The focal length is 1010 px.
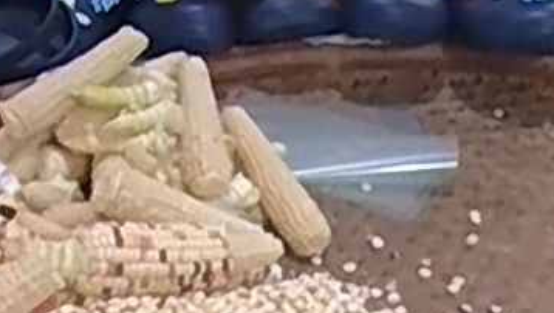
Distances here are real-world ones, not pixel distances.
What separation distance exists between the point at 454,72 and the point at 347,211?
331 mm

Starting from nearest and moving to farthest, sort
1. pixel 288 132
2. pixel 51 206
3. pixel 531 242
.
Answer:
pixel 51 206, pixel 531 242, pixel 288 132

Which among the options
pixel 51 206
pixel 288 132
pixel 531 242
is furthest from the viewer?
pixel 288 132

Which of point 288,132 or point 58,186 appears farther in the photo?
point 288,132

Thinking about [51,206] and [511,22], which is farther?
[511,22]

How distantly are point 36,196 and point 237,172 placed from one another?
171 mm

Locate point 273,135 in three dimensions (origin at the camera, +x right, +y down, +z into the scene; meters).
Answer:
(-0.004, -0.021, 1.023)

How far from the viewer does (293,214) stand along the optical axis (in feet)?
2.827

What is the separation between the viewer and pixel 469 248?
0.899 metres

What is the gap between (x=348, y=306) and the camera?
30.77 inches

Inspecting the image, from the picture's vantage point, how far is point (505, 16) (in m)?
1.132

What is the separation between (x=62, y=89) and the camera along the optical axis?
0.848 metres

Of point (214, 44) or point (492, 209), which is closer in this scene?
point (492, 209)

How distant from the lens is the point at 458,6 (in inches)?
44.82

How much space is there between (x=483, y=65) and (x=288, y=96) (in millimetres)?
249

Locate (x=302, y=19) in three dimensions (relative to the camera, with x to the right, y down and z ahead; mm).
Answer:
(29, -154, 1147)

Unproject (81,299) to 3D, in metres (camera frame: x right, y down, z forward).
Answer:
(-0.144, 0.105, 0.742)

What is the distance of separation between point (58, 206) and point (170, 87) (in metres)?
0.153

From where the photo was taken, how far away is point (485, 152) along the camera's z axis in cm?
107.2

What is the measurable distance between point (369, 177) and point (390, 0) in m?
0.236

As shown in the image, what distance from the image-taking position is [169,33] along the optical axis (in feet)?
3.478

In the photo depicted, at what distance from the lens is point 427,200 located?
97.0 cm

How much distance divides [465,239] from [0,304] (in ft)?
1.790
